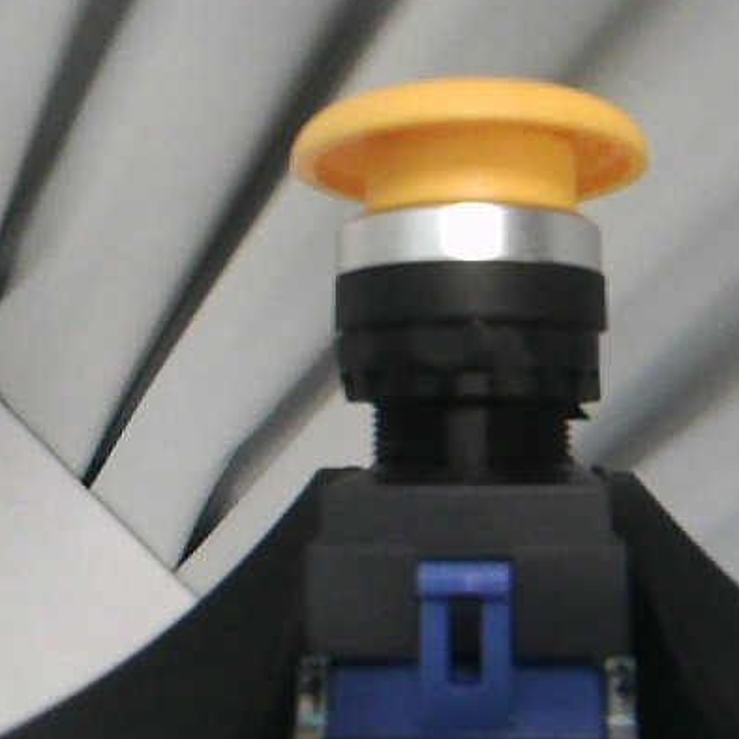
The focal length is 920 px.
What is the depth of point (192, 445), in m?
0.531
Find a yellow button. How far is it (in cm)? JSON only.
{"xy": [529, 143], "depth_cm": 10.1}
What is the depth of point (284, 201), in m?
0.440
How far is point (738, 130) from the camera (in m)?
0.341
